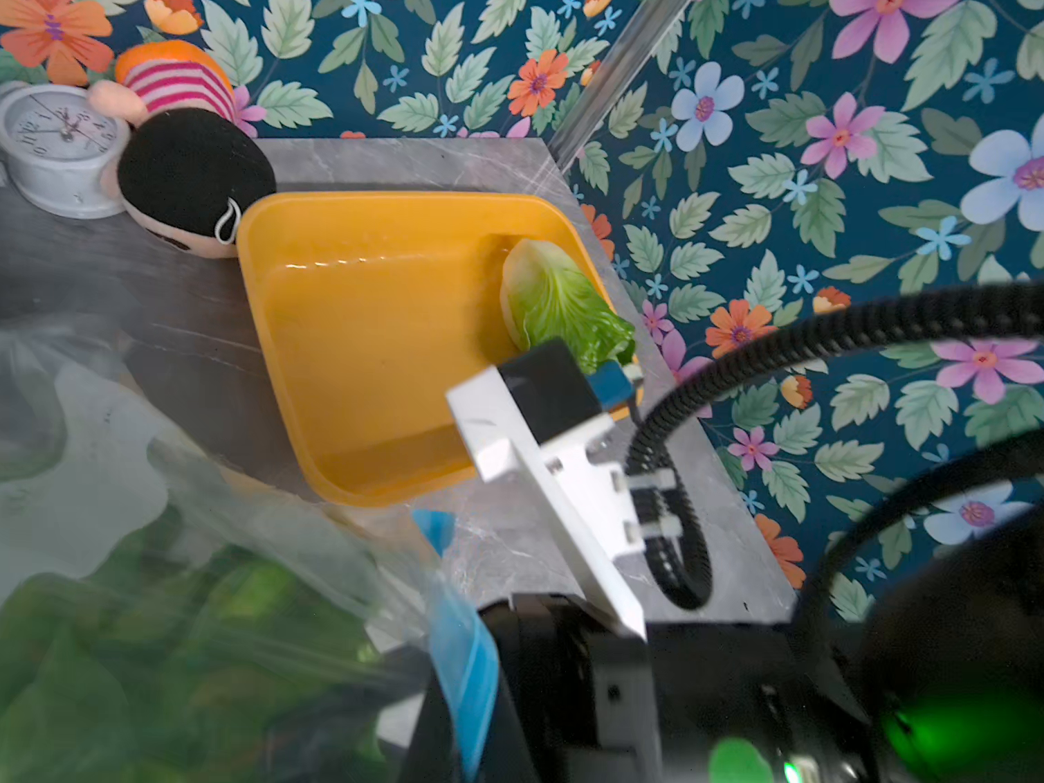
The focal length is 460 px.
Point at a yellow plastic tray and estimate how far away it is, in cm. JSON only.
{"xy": [369, 273], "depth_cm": 46.0}
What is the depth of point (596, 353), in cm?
41.5
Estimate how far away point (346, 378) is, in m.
0.412
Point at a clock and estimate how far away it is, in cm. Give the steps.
Pixel: (61, 142)
Edge pixels: (53, 212), (62, 86)
Size in the image = √((62 - 53)² + (212 - 86)²) = 126 px
True size ≈ 9.1 cm
Distance from the camera = focal length × true size / size in the image = 460 × 9.1 / 126 = 33.2 cm
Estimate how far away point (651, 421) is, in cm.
14.3
